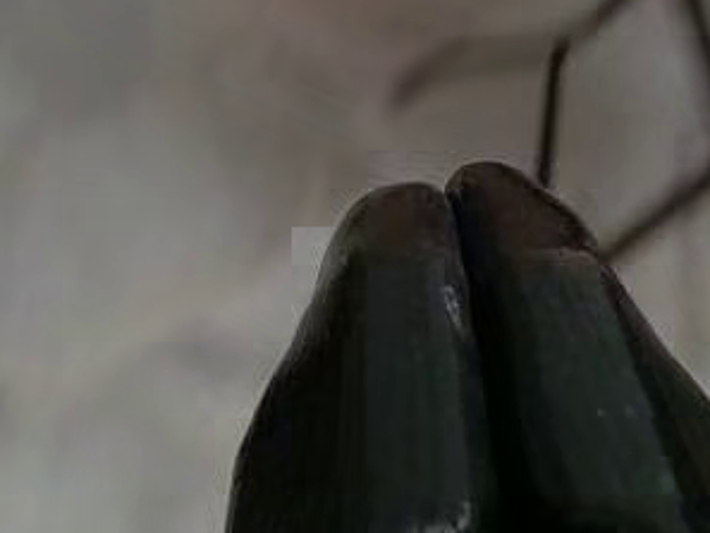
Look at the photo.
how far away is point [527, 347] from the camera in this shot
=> The depth of point [527, 347] is 7 centimeters.
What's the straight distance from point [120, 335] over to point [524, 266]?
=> Taking depth into account, point [120, 335] and point [524, 266] are 97 centimeters apart.
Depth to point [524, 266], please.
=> The estimated depth of point [524, 266] from the camera is 7 centimeters.
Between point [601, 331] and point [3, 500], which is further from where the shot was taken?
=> Depth comparison of point [3, 500] and point [601, 331]: the farther is point [3, 500].
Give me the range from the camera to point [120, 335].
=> Point [120, 335] appears at a camera distance of 101 centimeters.
